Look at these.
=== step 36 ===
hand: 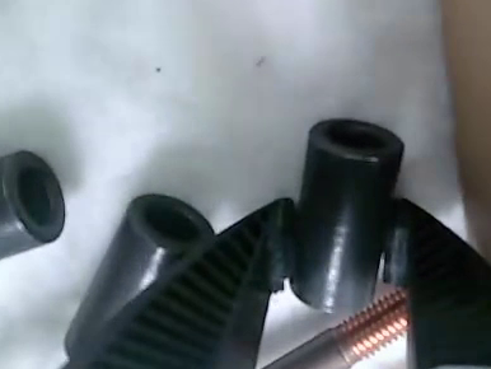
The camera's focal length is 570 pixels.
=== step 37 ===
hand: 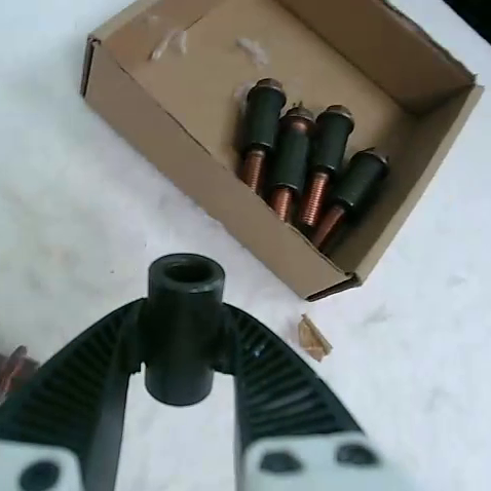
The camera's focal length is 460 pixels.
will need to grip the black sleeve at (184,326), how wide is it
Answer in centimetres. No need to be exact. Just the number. 2
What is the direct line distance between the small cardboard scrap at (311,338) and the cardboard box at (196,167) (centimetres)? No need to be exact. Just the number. 10
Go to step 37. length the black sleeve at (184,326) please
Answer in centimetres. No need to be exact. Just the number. 4
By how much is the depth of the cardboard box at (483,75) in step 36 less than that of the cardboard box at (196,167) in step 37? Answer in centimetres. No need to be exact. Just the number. 12
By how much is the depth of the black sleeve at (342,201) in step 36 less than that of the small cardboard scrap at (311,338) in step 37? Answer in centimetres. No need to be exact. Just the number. 11
